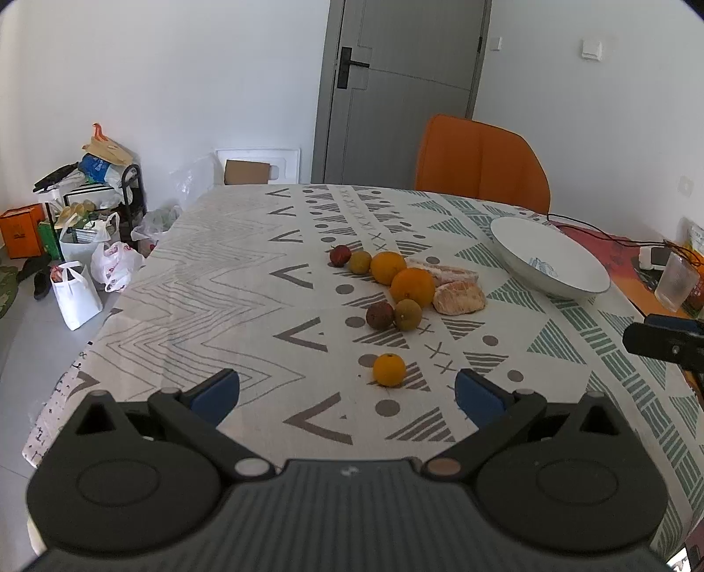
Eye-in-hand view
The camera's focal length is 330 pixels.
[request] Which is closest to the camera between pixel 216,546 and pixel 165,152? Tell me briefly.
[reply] Pixel 216,546, I think.
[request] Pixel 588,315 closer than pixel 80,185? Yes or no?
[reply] yes
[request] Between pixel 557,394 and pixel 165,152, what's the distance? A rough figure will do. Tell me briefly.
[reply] roughly 1.93 meters
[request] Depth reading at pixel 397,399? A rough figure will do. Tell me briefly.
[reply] Roughly 0.23 meters.
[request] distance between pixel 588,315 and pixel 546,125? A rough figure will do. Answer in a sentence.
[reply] My estimate is 1.17 meters.
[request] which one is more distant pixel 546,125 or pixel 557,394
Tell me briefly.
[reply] Looks like pixel 546,125.
